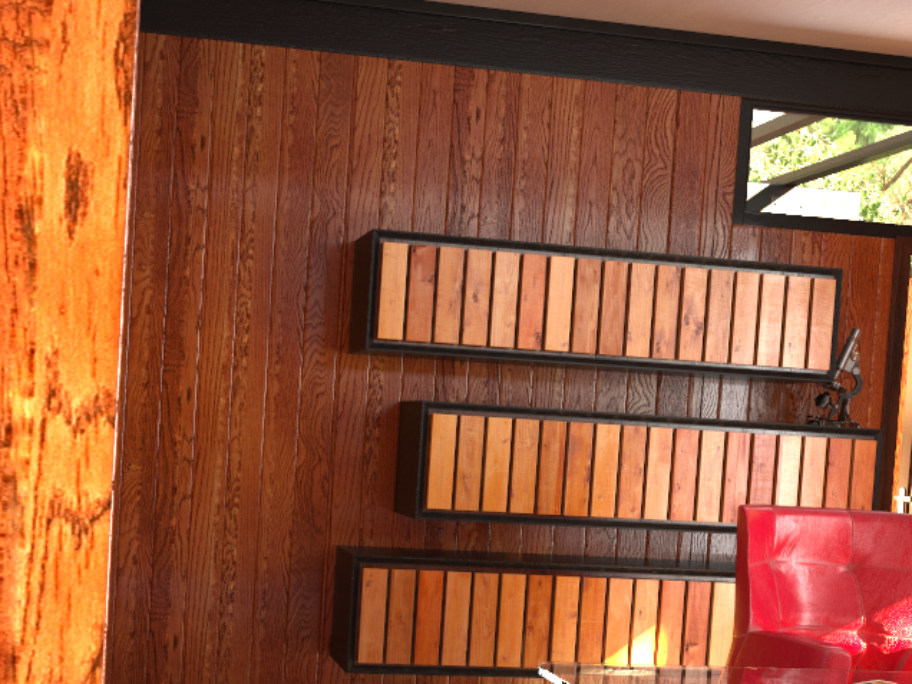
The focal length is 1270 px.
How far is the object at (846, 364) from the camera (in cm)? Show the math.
Edges: (855, 327), (844, 426)
Actual span ~ 35.2 cm
Span in the image = sqrt((855 - 844)**2 + (426 - 327)**2) = 100 px
Distance = focal length * actual span / span in the image = 1270 * 35.2 / 100 = 447.0 cm
